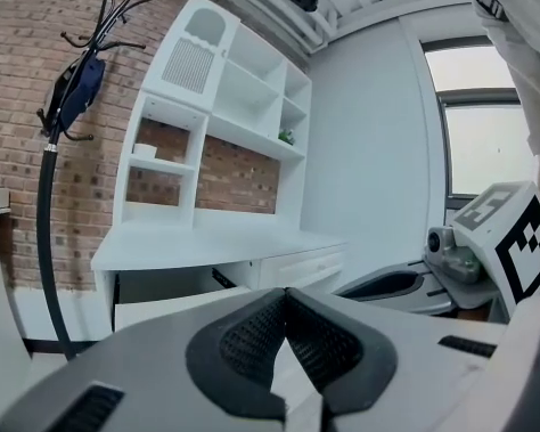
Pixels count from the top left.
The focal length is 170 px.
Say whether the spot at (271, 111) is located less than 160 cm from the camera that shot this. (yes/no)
yes

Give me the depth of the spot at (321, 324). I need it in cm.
7.4 cm

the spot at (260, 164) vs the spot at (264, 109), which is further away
the spot at (260, 164)

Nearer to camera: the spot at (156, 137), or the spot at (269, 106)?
the spot at (156, 137)

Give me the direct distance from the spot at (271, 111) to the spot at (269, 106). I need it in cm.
5.4 cm

